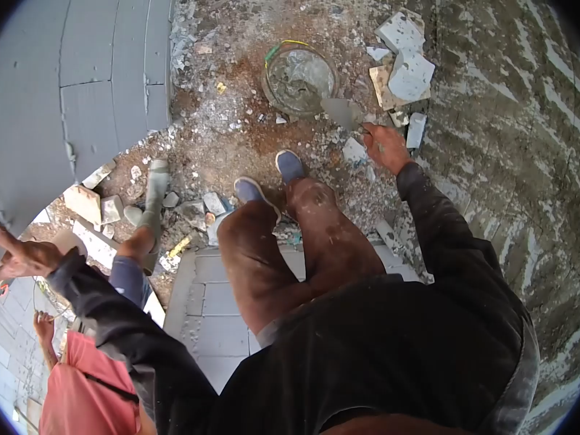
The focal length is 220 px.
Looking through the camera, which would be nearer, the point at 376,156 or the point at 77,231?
the point at 376,156

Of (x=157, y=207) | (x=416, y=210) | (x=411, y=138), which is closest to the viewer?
(x=416, y=210)

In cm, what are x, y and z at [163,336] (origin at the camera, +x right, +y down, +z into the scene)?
(-20.9, 19.6, 28.6)

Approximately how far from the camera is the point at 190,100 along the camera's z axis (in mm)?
790

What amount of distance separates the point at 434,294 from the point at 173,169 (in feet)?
3.647

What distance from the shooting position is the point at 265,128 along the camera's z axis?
0.914 m

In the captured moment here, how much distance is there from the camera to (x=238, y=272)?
51.8 centimetres

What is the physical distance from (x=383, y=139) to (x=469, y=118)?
702mm

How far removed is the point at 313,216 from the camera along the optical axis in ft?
1.841

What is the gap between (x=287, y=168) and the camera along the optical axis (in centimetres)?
100.3

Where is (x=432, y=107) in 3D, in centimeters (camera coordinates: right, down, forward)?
(75.5, -58.2, 88.8)

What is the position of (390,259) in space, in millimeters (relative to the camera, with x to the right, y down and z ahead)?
(601, 250, 1219)

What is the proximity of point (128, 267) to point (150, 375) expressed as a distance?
413 millimetres

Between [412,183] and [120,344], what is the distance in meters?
0.577

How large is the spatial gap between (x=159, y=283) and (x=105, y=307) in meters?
1.252

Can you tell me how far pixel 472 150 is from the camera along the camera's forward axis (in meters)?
0.702

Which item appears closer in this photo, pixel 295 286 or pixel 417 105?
pixel 295 286

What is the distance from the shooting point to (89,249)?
97.7 cm

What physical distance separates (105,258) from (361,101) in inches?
65.56

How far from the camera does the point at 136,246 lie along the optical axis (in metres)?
0.571

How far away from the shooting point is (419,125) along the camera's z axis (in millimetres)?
868

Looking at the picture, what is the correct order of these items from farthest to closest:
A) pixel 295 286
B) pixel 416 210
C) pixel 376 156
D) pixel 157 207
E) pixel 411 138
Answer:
pixel 411 138 > pixel 157 207 > pixel 295 286 > pixel 376 156 > pixel 416 210

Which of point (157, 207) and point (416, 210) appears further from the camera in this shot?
point (157, 207)
